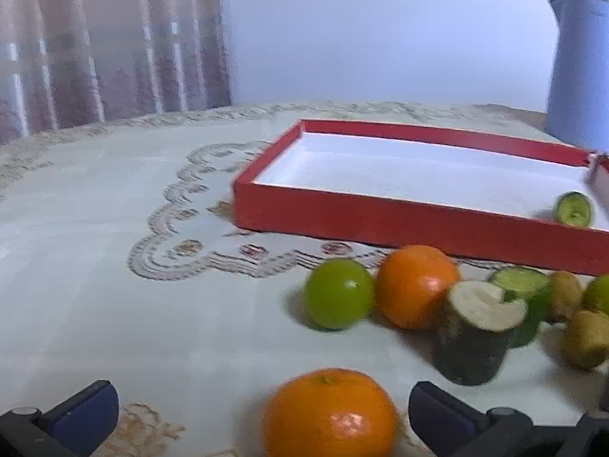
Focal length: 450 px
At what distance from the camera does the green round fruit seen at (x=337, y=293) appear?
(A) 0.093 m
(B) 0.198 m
B
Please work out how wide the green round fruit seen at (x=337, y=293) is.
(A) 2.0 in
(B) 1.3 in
B
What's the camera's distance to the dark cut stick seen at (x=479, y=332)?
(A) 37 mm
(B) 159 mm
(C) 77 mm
B
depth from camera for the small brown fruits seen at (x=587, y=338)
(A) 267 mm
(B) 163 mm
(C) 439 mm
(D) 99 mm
B
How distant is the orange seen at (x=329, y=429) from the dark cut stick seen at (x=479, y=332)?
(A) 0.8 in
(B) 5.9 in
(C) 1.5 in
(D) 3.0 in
D
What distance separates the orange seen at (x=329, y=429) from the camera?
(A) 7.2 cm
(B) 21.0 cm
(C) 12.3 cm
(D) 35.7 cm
C
